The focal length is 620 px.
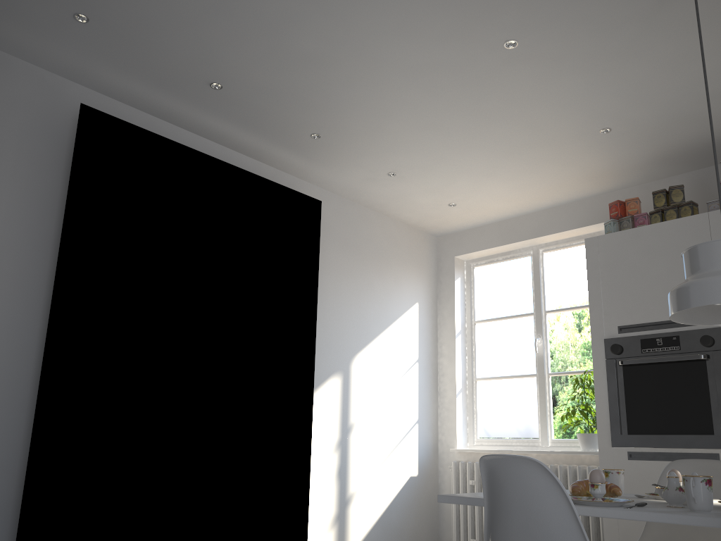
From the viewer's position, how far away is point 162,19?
8.77 feet

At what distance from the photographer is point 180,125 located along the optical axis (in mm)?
3556

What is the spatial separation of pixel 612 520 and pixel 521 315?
177 cm

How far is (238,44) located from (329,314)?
1918 millimetres

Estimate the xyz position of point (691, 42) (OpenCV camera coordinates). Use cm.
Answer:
(145, -111, 274)

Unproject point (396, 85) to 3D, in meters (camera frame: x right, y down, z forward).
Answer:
(0.18, -1.04, 3.11)

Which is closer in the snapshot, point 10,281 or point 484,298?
point 10,281

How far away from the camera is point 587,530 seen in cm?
388

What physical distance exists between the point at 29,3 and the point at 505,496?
8.72ft

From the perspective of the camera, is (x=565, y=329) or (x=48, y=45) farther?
(x=565, y=329)

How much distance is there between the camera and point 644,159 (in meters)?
3.82

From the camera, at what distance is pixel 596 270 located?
12.3ft

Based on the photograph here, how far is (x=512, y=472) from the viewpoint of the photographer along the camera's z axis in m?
1.70

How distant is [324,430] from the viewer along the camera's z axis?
404cm

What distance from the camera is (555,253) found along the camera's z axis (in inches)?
481

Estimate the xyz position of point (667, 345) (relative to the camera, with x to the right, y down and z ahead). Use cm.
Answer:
(166, 27, 336)

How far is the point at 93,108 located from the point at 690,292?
2688 mm

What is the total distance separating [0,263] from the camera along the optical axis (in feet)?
9.11

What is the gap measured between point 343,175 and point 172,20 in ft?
5.47

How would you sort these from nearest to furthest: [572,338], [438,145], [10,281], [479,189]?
[10,281] → [438,145] → [479,189] → [572,338]

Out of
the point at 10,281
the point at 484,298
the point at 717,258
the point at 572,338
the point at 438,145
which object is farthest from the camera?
the point at 572,338

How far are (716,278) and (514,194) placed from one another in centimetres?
260

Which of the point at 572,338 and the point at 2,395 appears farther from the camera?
the point at 572,338
